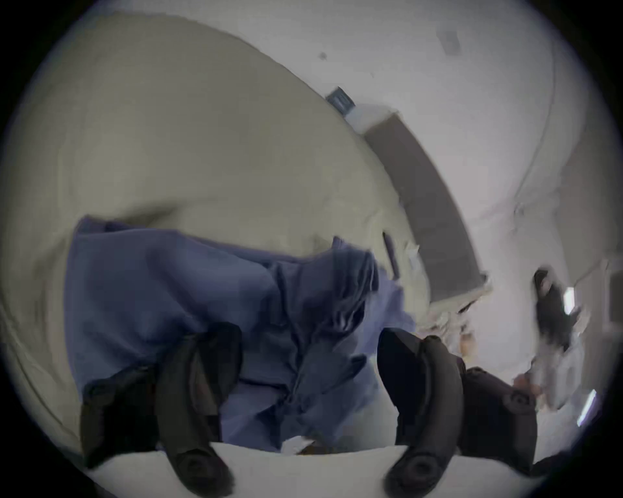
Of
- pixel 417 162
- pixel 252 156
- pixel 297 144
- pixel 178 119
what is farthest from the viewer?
pixel 417 162

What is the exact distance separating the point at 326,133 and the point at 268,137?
0.31m

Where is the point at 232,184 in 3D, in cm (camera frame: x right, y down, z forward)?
(-8.3, -6.8, 17.3)

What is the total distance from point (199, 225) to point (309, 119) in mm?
450

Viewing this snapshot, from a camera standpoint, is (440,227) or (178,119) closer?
(178,119)

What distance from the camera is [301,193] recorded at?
27.2 cm

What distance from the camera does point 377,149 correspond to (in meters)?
0.99

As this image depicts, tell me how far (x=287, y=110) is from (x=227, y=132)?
248mm

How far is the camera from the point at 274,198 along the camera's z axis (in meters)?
0.22

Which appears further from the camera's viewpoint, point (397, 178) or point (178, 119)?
point (397, 178)

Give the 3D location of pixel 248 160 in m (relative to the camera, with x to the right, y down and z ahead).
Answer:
(-0.078, -0.111, 0.203)

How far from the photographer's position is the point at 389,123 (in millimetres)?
965

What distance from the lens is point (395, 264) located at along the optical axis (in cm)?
53.7

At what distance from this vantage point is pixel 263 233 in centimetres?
18.8

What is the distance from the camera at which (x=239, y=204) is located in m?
0.17

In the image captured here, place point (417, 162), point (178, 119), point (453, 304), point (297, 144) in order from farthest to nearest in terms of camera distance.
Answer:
point (417, 162), point (453, 304), point (297, 144), point (178, 119)

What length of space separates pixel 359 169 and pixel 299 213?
432 millimetres

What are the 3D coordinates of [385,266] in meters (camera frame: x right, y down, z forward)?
(0.199, 0.045, 0.471)

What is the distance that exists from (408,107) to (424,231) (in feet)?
3.18

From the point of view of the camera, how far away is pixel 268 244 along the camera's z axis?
189mm

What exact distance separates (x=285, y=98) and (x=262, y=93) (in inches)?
4.06

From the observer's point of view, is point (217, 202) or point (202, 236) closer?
point (202, 236)

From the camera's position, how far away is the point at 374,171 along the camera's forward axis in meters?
0.75
